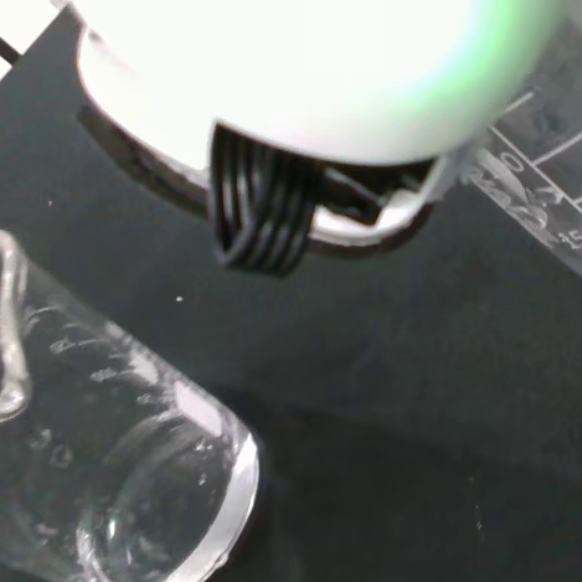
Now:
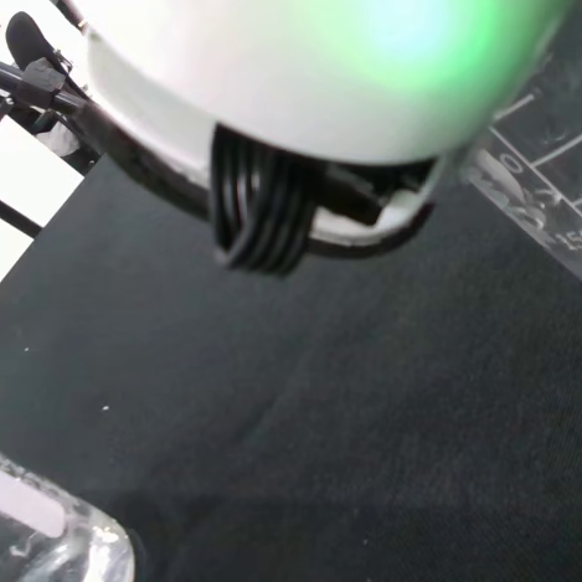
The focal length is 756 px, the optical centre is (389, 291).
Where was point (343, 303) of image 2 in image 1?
[429, 273]
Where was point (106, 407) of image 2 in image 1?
[181, 298]
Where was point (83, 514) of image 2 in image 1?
[229, 416]
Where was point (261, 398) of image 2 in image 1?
[357, 338]
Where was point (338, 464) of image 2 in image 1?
[439, 413]
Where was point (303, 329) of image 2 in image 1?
[391, 285]
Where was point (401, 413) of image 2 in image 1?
[493, 386]
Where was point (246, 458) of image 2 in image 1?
[350, 387]
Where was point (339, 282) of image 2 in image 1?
[423, 251]
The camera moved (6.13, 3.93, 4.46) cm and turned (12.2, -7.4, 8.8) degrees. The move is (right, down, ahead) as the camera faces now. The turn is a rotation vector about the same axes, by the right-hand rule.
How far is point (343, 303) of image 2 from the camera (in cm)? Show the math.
Match in image 1: (429, 273)
Lens distortion: small
Without the rotation = (429, 273) rotated by (-12.2, 7.4, -8.8) degrees = (539, 422)
Parallax in x = 539 - 343 = 196 px
Pixels from centre = 539 - 389 = 150 px
Depth = (focal length × move right - pixels from centre × move ahead) / parallax = (756 × 6.13 - 150 × 4.46) / 196 = (4634.28 - 669) / 196 = 3965.28 / 196 = 20.2 cm
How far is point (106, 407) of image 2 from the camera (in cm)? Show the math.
Match in image 1: (181, 298)
Lens distortion: small
Without the rotation = (181, 298) rotated by (-12.2, 7.4, -8.8) degrees = (294, 484)
Parallax in x = 294 - 106 = 188 px
Pixels from centre = 294 - 389 = -95 px
Depth = (focal length × move right - pixels from centre × move ahead) / parallax = (756 × 6.13 - (-95) × 4.46) / 188 = (4634.28 - (-423.7)) / 188 = 5057.98 / 188 = 26.9 cm
